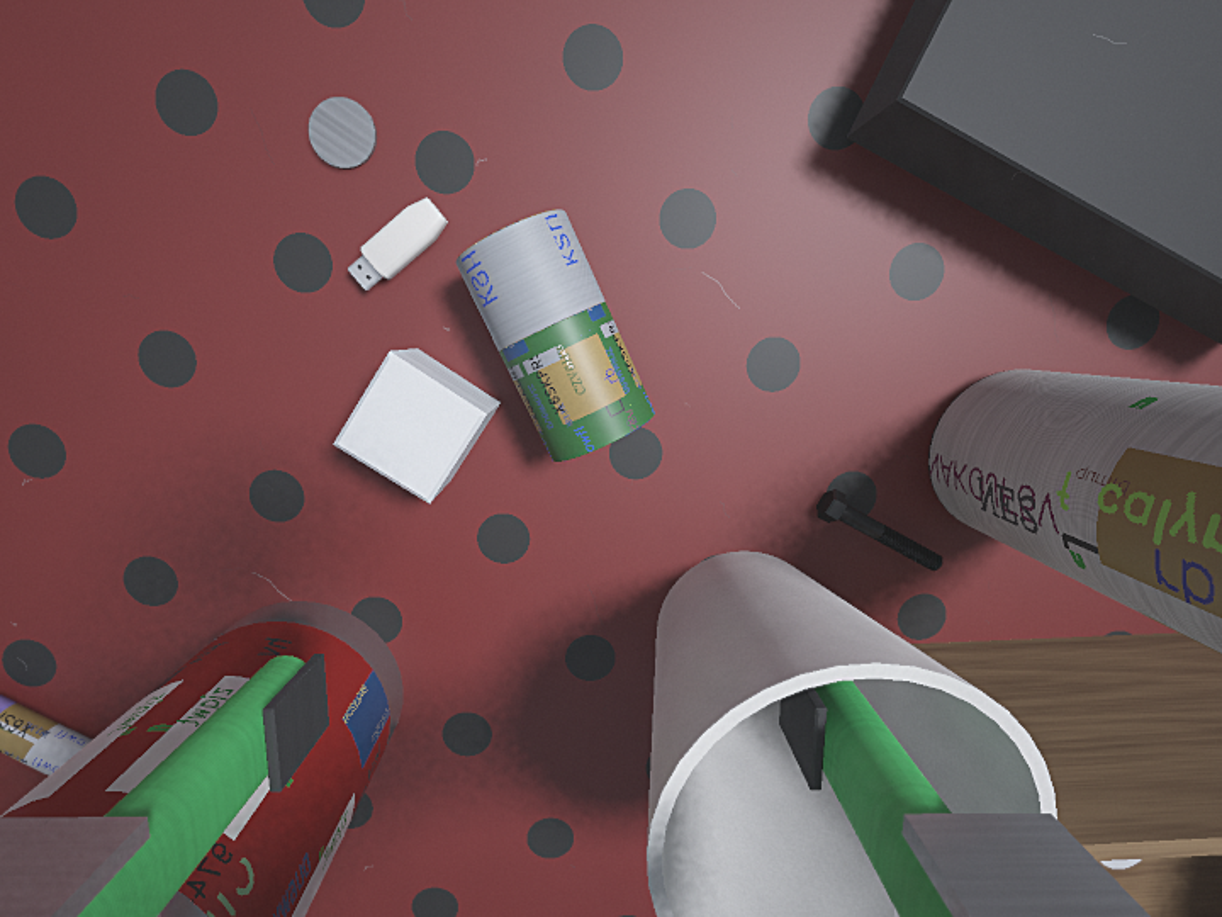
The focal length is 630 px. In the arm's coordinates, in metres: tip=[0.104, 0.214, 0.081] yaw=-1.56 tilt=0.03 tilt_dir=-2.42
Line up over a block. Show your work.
Block: pixel (416, 421)
Going straight down, the gripper lands at: (565, 574)
Offset right in the image ~ -0.038 m
Offset up in the image ~ 0.055 m
Image right, in the arm's axes = (cos(yaw), sin(yaw)) = (cos(-1.56), sin(-1.56)) = (0.011, -1.000)
Image up, in the arm's axes = (-sin(yaw), cos(yaw)) = (1.000, 0.011)
Move = offset right * image right + offset up * image up = -0.038 * (0.011, -1.000) + 0.055 * (1.000, 0.011) = (0.055, 0.039) m
Target = tip + move = (0.104, 0.214) + (0.055, 0.039) = (0.159, 0.253) m
Length of the move = sqrt(0.055**2 + 0.039**2) = 0.067 m
Lined up before moving (within 0.02 m)? 0.067 >= 0.02, so no
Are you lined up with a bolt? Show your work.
Bolt: pixel (874, 528)
Going straight down, the gripper lands at: (565, 574)
Offset right in the image ~ 0.099 m
Offset up in the image ~ 0.018 m
Image right, in the arm's axes = (cos(yaw), sin(yaw)) = (cos(-1.56), sin(-1.56)) = (0.011, -1.000)
Image up, in the arm's axes = (-sin(yaw), cos(yaw)) = (1.000, 0.011)
Move = offset right * image right + offset up * image up = 0.099 * (0.011, -1.000) + 0.018 * (1.000, 0.011) = (0.019, -0.099) m
Target = tip + move = (0.104, 0.214) + (0.019, -0.099) = (0.123, 0.115) m
Length of the move = sqrt(0.019**2 + (-0.099)**2) = 0.101 m
Lined up (within 0.02 m)? 0.101 >= 0.02, so no
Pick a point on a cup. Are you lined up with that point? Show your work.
Cup: pixel (752, 778)
Going straight down, the gripper lands at: (565, 574)
Offset right in the image ~ 0.055 m
Offset up in the image ~ -0.051 m
Image right, in the arm's axes = (cos(yaw), sin(yaw)) = (cos(-1.56), sin(-1.56)) = (0.011, -1.000)
Image up, in the arm's axes = (-sin(yaw), cos(yaw)) = (1.000, 0.011)
Move = offset right * image right + offset up * image up = 0.055 * (0.011, -1.000) + (-0.051) * (1.000, 0.011) = (-0.050, -0.056) m
Target = tip + move = (0.104, 0.214) + (-0.050, -0.056) = (0.054, 0.158) m
Length of the move = sqrt((-0.050)**2 + (-0.056)**2) = 0.075 m
Lined up (within 0.02 m)? 0.075 >= 0.02, so no
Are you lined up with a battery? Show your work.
Battery: pixel (555, 335)
Going straight down, the gripper lands at: (565, 574)
Offset right in the image ~ -0.001 m
Offset up in the image ~ 0.078 m
Image right, in the arm's axes = (cos(yaw), sin(yaw)) = (cos(-1.56), sin(-1.56)) = (0.011, -1.000)
Image up, in the arm's axes = (-sin(yaw), cos(yaw)) = (1.000, 0.011)
Move = offset right * image right + offset up * image up = -0.001 * (0.011, -1.000) + 0.078 * (1.000, 0.011) = (0.078, 0.002) m
Target = tip + move = (0.104, 0.214) + (0.078, 0.002) = (0.182, 0.216) m
Length of the move = sqrt(0.078**2 + 0.002**2) = 0.078 m
Lined up (within 0.02 m)? 0.078 >= 0.02, so no
